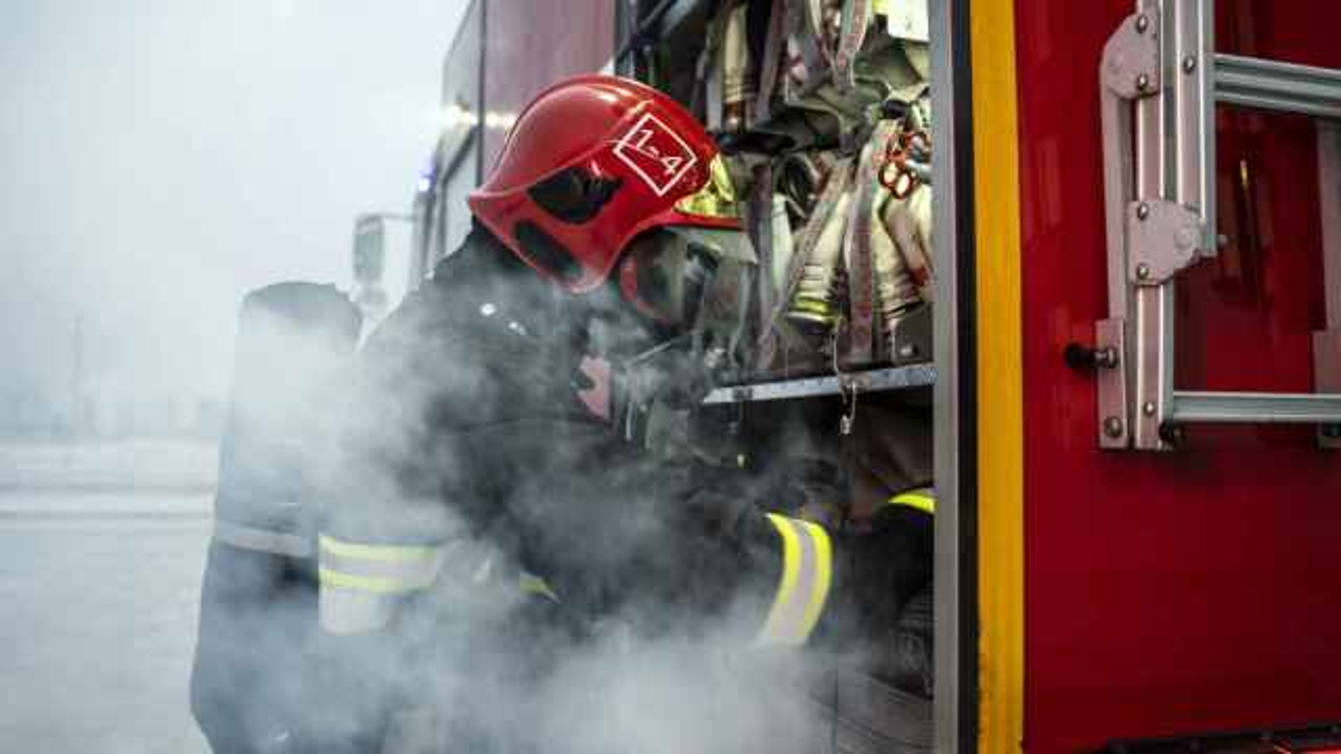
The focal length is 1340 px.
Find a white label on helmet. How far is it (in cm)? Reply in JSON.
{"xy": [656, 153], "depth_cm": 162.9}
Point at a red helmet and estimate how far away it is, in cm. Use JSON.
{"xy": [600, 176], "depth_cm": 160.3}
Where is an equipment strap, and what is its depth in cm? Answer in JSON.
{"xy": [864, 248], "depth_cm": 184.4}
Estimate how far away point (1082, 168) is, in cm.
129.7
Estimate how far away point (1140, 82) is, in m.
1.27
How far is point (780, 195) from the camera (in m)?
2.23
